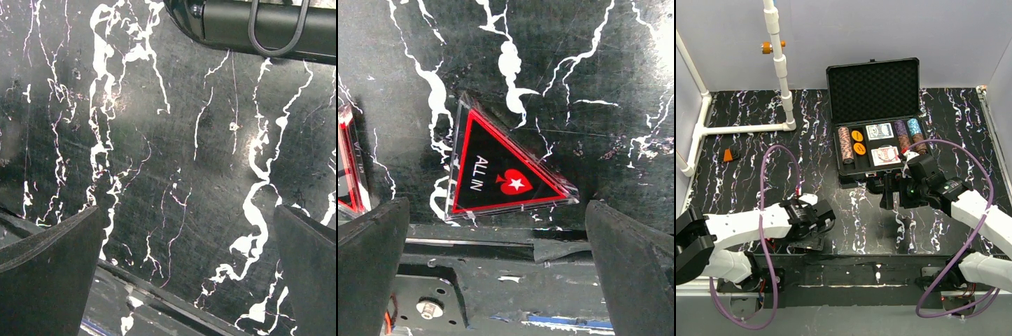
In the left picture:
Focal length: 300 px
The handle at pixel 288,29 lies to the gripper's right.
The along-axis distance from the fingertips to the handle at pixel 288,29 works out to 7.8 cm.
